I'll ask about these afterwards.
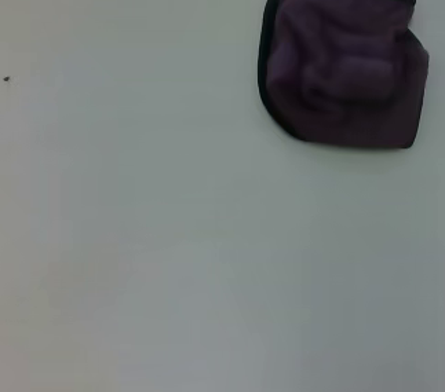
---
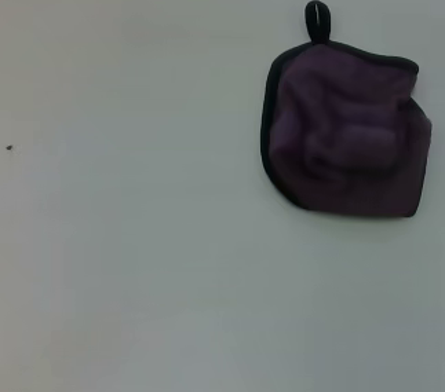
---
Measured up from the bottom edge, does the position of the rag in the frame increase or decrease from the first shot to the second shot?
decrease
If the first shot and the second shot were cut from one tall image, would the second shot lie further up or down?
up
